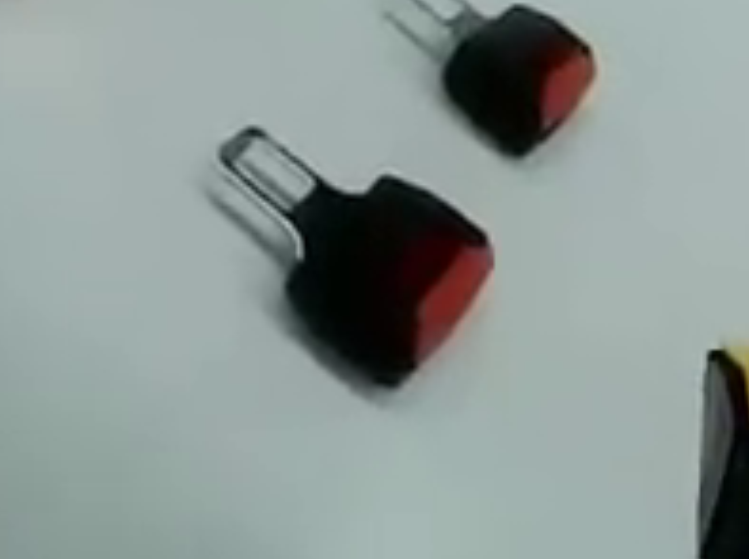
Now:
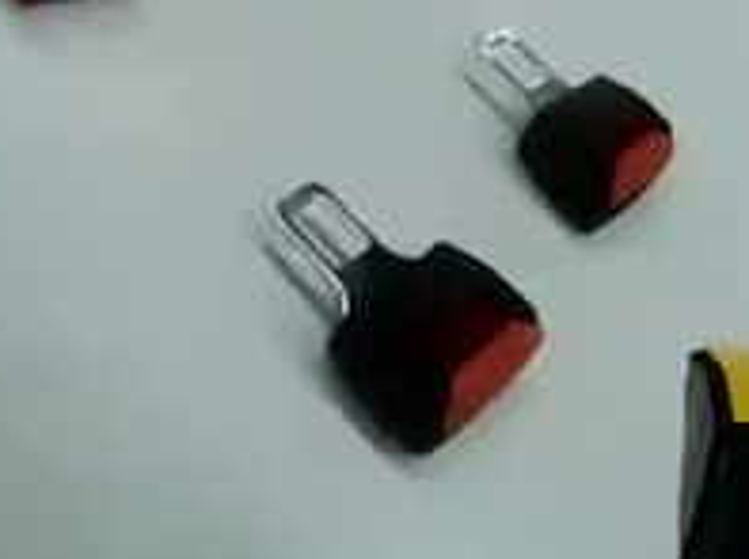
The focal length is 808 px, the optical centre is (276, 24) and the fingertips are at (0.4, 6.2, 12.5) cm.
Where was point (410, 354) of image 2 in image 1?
[368, 289]
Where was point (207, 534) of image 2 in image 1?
[190, 489]
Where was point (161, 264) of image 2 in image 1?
[107, 221]
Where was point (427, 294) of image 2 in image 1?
[379, 229]
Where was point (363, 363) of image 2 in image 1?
[322, 301]
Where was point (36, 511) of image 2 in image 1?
[11, 483]
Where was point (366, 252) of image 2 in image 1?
[313, 192]
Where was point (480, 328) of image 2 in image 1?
[435, 258]
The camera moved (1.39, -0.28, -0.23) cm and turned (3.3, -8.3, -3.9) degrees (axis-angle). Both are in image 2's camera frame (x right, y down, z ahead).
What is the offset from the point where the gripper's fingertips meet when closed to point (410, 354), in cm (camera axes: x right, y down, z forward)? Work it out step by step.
Match in image 1: (368, 289)
Lens distortion: too large to triangulate
Depth by eye ≈ 20.5 cm
Right of the camera ≈ 3.6 cm
Down from the camera ≈ 9.0 cm
Offset = (right, down, depth) - fingertips = (3.6, 9.0, 20.5) - (0.4, 6.2, 12.5) = (3.2, 2.8, 8.0) cm
Would the fingertips close on that exact spot? no
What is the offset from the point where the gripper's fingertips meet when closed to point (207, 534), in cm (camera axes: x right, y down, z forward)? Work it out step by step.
Match in image 1: (190, 489)
Lens distortion: noticeable, but triangulation still works here
Without the rotation = (190, 489) rotated by (-3.3, 8.3, 3.9) degrees = (272, 546)
Parallax in x = 272 - 207 = 65 px
Pixels from centre = 272 - 276 = -4 px
Depth = (focal length × move right - pixels from centre × move ahead) / parallax = (808 × 1.39 - (-4) × (-0.23)) / 65 = (1123.12 - 0.92) / 65 = 1122.2 / 65 = 17.3 cm
Right of the camera ≈ -1.7 cm
Down from the camera ≈ 12.8 cm
Offset = (right, down, depth) - fingertips = (-1.7, 12.8, 17.3) - (0.4, 6.2, 12.5) = (-2.1, 6.6, 4.8) cm
Would the fingertips close on that exact spot? no
